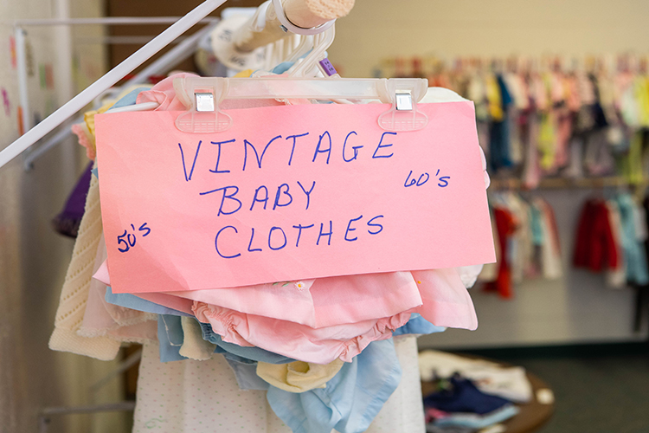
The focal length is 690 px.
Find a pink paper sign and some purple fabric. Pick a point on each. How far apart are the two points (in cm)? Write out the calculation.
Pink paper sign: at (290, 196), depth ≈ 51.6 cm
Purple fabric: at (73, 206), depth ≈ 76.6 cm
Gap in the image plane ≈ 25.3 cm
Depth gap = 76.6 − 51.6 = 25.0 cm
Total distance = √(gap in the image plane² + depth gap²) = √(25.3² + 25.0²) = 35.6 cm
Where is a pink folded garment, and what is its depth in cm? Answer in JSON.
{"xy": [337, 301], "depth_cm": 53.4}
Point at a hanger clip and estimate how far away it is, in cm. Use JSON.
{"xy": [202, 106], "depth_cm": 50.3}
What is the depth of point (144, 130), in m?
0.503
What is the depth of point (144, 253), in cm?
50.2
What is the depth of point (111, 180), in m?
0.497
